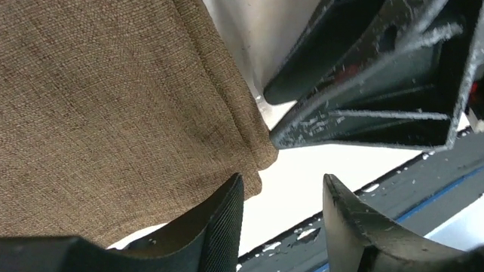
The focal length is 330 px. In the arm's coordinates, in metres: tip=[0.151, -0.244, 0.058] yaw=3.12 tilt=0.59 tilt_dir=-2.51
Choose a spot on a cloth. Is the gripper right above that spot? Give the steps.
Cloth: pixel (110, 121)
Where the gripper would land: (248, 141)
Error right in the picture ~ -0.064 m
Error up in the picture ~ 0.025 m
Picture right, in the arm's axes = (cos(yaw), sin(yaw)) = (cos(3.12), sin(3.12)) = (-1.000, 0.022)
Picture up, in the arm's axes = (-sin(yaw), cos(yaw)) = (-0.022, -1.000)
Move = error right * picture right + error up * picture up = -0.064 * (-1.000, 0.022) + 0.025 * (-0.022, -1.000) = (0.063, -0.026) m
New position = tip + move = (0.151, -0.244) + (0.063, -0.026) = (0.214, -0.270) m
Distance to move = sqrt(0.063**2 + (-0.026)**2) = 0.068 m
Lined up (within 0.02 m)? 0.068 >= 0.02, so no
